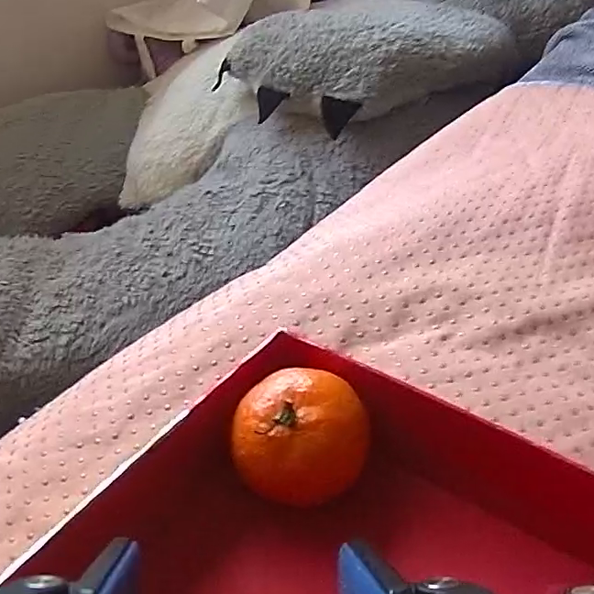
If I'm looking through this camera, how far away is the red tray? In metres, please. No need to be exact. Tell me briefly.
The camera is 0.17 metres from the red tray.
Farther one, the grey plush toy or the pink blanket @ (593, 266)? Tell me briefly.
It's the grey plush toy.
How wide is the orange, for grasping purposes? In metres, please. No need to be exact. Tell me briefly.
Something like 0.04 metres.
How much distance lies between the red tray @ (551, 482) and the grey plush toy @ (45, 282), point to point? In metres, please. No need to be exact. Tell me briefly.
It's about 0.58 metres.
